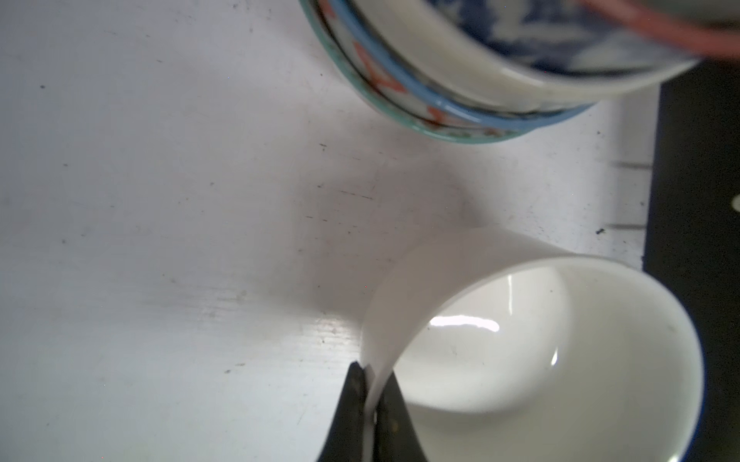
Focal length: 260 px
Any idea how far pixel column 536, row 345 is from pixel column 352, row 74 in millimetres? Leave out the unit.
=> 143
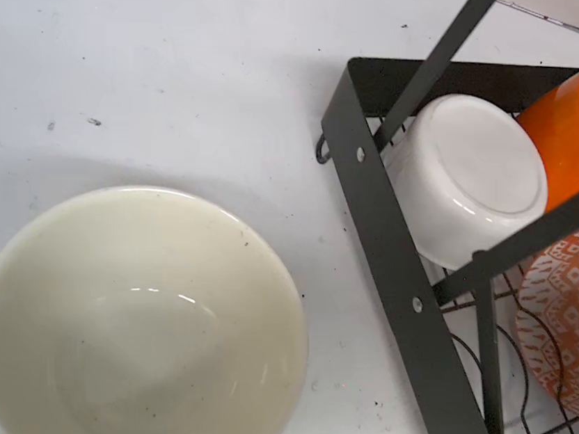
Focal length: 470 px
Any idea how far pixel column 64, row 395 is from pixel column 348, row 181 in millimetres? Leave out the unit.
=> 196
